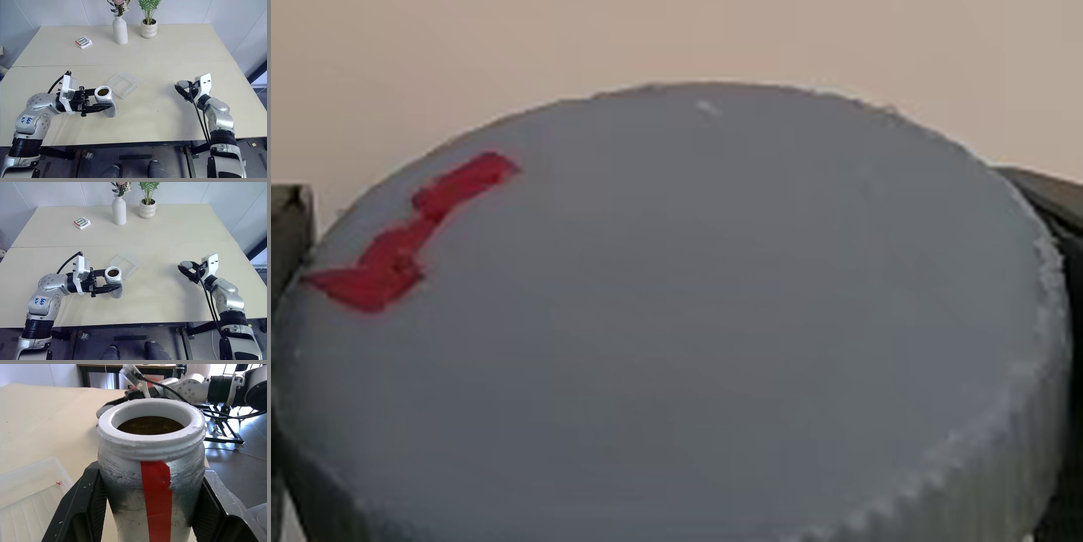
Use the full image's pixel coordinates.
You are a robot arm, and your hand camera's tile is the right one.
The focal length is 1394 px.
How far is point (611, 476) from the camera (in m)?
0.071
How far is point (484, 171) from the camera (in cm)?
9.5
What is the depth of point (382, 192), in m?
0.095
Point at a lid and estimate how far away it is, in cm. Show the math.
Pixel: (679, 373)
Endpoints: (272, 389), (1067, 389)
Size in the image = 1067 - 272 = 795 px
True size ≈ 4.4 cm
Depth = focal length * true size / size in the image = 1394 * 4.4 / 795 = 7.7 cm
